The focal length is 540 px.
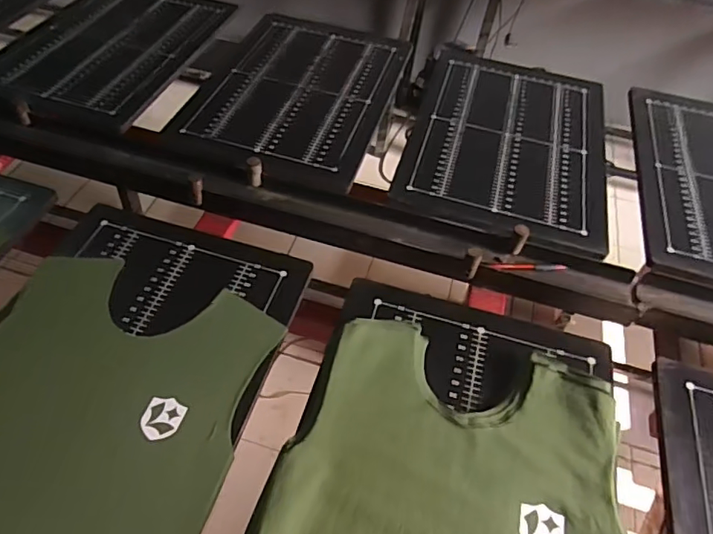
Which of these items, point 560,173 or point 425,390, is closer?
point 425,390

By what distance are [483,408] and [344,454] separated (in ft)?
0.682

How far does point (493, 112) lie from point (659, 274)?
0.521 meters

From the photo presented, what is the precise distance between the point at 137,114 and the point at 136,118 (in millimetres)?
25

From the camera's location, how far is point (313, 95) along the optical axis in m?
1.226

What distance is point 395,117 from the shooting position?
8.639 ft

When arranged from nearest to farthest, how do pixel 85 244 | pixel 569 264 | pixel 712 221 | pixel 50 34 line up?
pixel 85 244
pixel 569 264
pixel 712 221
pixel 50 34

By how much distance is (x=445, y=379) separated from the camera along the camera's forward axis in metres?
0.768

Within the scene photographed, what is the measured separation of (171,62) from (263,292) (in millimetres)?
760

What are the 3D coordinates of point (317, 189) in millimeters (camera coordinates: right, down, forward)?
(-76, -148, 1022)

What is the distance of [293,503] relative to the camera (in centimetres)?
61.1

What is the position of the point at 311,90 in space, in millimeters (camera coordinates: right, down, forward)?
(-104, -407, 1241)

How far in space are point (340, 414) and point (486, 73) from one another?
104.1 centimetres

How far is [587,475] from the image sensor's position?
0.673 m

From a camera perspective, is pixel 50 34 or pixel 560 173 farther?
pixel 50 34

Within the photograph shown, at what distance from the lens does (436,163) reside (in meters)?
1.108

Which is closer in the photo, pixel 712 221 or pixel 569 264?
pixel 569 264

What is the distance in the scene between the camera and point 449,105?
1.257m

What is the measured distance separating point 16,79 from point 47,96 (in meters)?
0.127

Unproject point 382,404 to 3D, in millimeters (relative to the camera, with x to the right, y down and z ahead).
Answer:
(33, 178, 698)

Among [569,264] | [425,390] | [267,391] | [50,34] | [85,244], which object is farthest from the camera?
[267,391]

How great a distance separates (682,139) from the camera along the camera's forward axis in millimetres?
1260

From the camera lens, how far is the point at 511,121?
4.101ft
